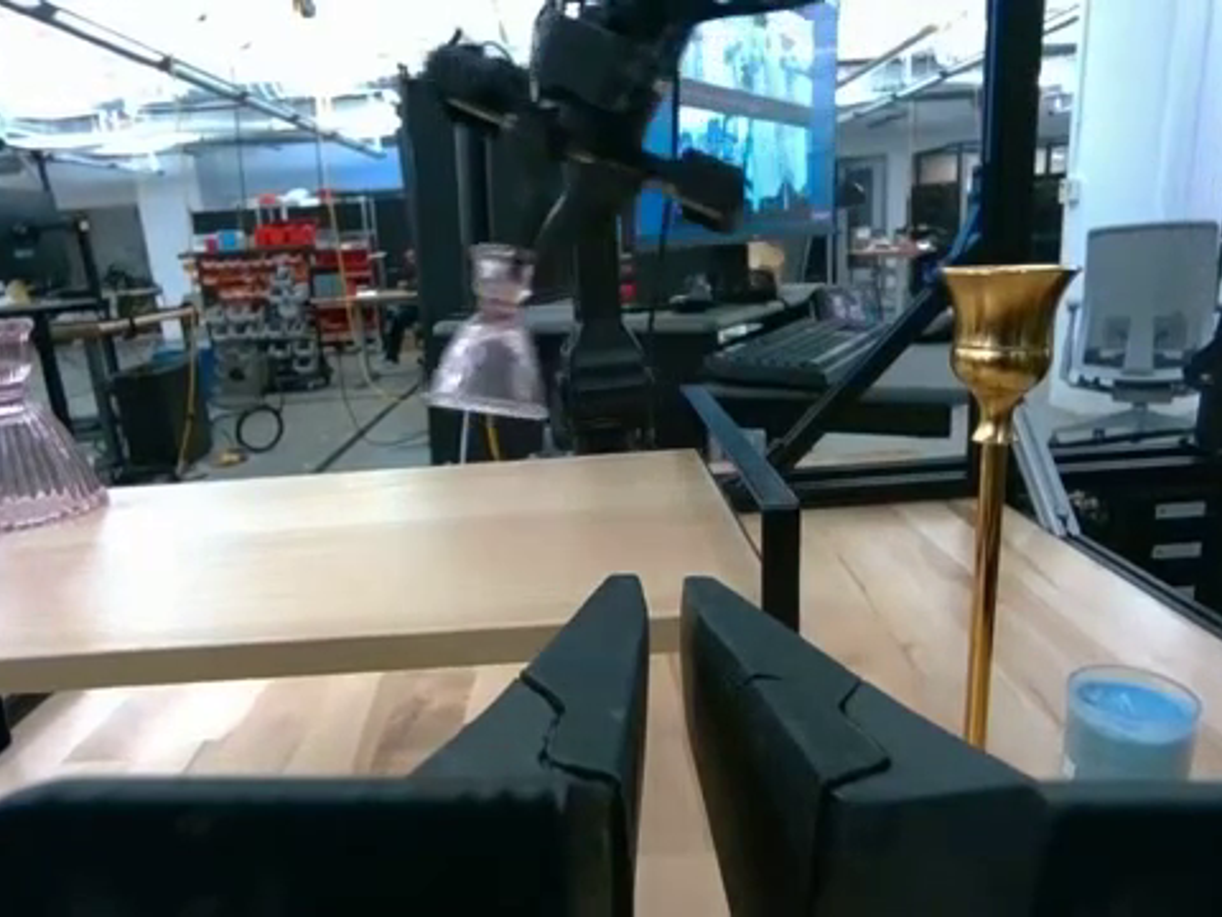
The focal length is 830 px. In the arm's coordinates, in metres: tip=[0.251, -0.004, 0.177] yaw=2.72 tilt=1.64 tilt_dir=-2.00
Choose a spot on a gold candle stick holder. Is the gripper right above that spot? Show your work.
Gold candle stick holder: pixel (1006, 296)
Going straight down, the gripper lands: below the image
Gap right in the image ~ 0.112 m
Gap up in the image ~ 0.140 m
Image right, in the arm's axes = (cos(yaw), sin(yaw)) = (cos(2.72), sin(2.72)) = (-0.912, 0.409)
Image up, in the arm's axes = (-sin(yaw), cos(yaw)) = (-0.409, -0.912)
Move = gap right * image right + gap up * image up = 0.112 * (-0.912, 0.409) + 0.140 * (-0.409, -0.912) = (-0.159, -0.082) m
New position = tip + move = (0.251, -0.004) + (-0.159, -0.082) = (0.092, -0.086) m
Length of the move = sqrt((-0.159)**2 + (-0.082)**2) = 0.179 m
Lined up (within 0.02 m)? 0.179 >= 0.02, so no
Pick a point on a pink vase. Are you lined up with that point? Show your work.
Pink vase: pixel (24, 482)
Going straight down, the gripper lands: below the image
Gap right in the image ~ -0.280 m
Gap up in the image ~ 0.265 m
Image right, in the arm's axes = (cos(yaw), sin(yaw)) = (cos(2.72), sin(2.72)) = (-0.912, 0.409)
Image up, in the arm's axes = (-sin(yaw), cos(yaw)) = (-0.409, -0.912)
Move = gap right * image right + gap up * image up = -0.280 * (-0.912, 0.409) + 0.265 * (-0.409, -0.912) = (0.147, -0.356) m
New position = tip + move = (0.251, -0.004) + (0.147, -0.356) = (0.398, -0.360) m
Length of the move = sqrt(0.147**2 + (-0.356)**2) = 0.385 m
Lined up (within 0.02 m)? 0.385 >= 0.02, so no
